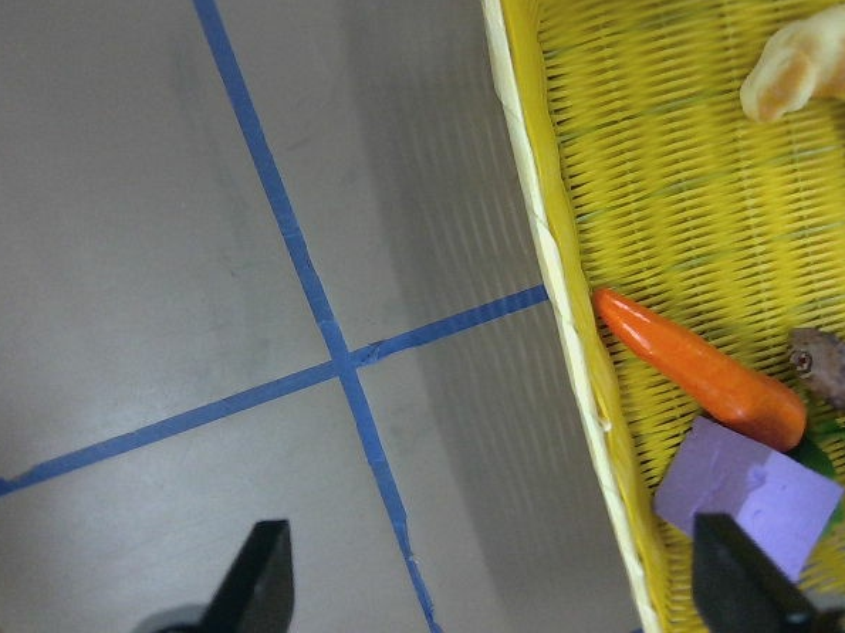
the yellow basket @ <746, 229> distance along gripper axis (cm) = 22.7
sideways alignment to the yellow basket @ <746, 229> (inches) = 6.4 right
